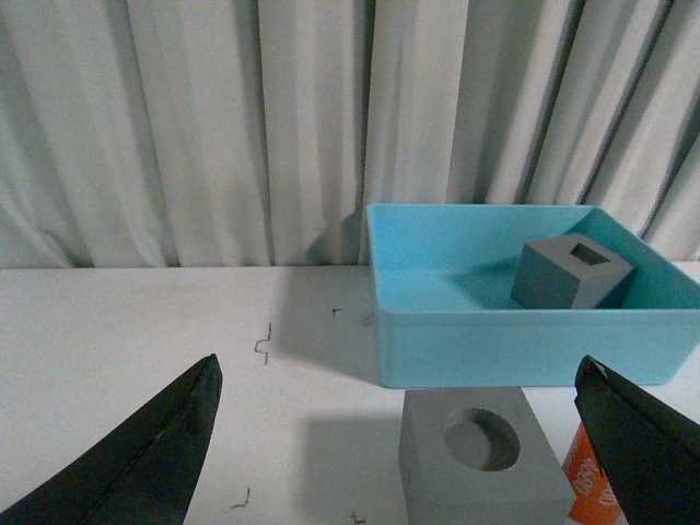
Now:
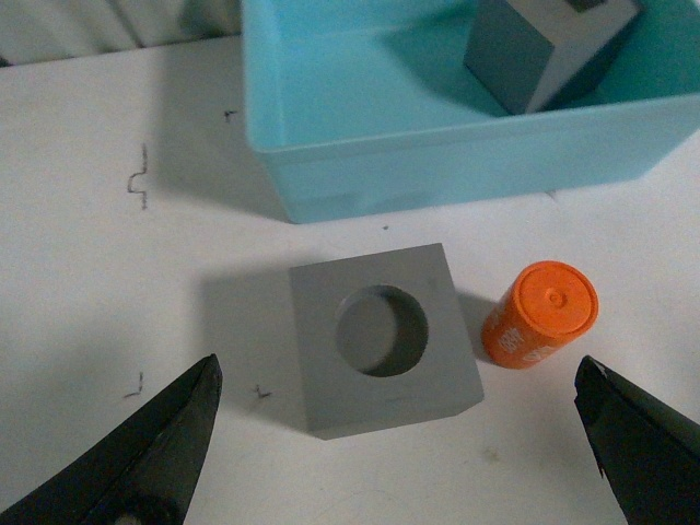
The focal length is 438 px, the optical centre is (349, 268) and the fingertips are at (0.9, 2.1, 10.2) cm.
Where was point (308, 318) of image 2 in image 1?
[422, 424]
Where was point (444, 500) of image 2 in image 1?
out of view
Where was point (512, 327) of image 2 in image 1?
[586, 458]
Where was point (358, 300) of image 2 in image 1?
[459, 421]
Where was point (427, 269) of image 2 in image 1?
[511, 401]
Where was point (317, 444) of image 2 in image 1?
out of view
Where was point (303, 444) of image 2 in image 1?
out of view
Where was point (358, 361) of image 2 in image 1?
[464, 461]
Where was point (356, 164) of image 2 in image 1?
[448, 333]
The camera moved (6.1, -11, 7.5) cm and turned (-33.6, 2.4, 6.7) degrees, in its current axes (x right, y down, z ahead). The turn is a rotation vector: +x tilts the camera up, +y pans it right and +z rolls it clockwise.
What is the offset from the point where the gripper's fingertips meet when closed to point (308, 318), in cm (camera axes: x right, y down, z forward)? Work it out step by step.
Same point in image 1: (422, 424)
Lens distortion: small
Corrected for the turn = (422, 424) rotated by (33.6, -2.4, -6.7) degrees = (403, 151)
Disparity in y = 151 - 318 = -167 px
Pixels from centre = 151 - 268 = -117 px
Depth = (focal length * move down - pixels from centre * move ahead) / disparity = (438 * (-11) - (-117) * 7.5) / (-167) = (-4818 - (-877.5)) / (-167) = -3940.5 / (-167) = 23.6 cm
Right of the camera = (x - centre x) * depth / focal length = (308 - 349) * 23.6 / 438 = -2.2 cm
Down from the camera = (y - centre y) * depth / focal length = (318 - 268) * 23.6 / 438 = 2.7 cm
Offset = (right, down, depth) - fingertips = (-2.2, 2.7, 23.6) - (0.9, 2.1, 10.2) = (-3.1, 0.6, 13.4) cm
Would the fingertips close on that exact spot? no
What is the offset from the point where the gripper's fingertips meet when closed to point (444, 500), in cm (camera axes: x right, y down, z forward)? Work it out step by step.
Same point in image 1: out of view, so can't triangulate
Estimated depth ≈ 26.5 cm
Right of the camera ≈ 5.8 cm
Down from the camera ≈ 14.2 cm
Offset = (right, down, depth) - fingertips = (5.8, 14.2, 26.5) - (0.9, 2.1, 10.2) = (4.9, 12.1, 16.3) cm
Would the fingertips close on that exact spot? no
